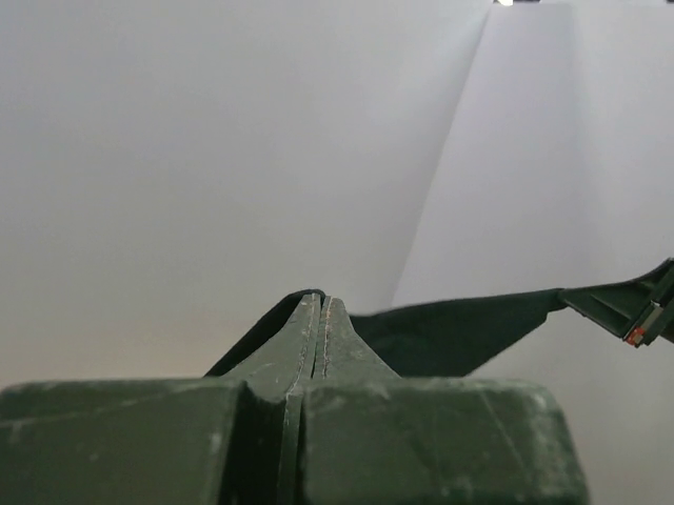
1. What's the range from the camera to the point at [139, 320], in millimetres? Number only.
728
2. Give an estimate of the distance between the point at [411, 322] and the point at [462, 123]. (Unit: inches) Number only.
27.2
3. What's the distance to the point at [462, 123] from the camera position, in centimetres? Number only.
99.8
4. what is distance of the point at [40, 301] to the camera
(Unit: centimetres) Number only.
61.4
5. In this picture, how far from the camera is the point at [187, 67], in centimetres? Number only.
60.8
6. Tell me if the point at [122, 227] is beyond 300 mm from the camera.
yes
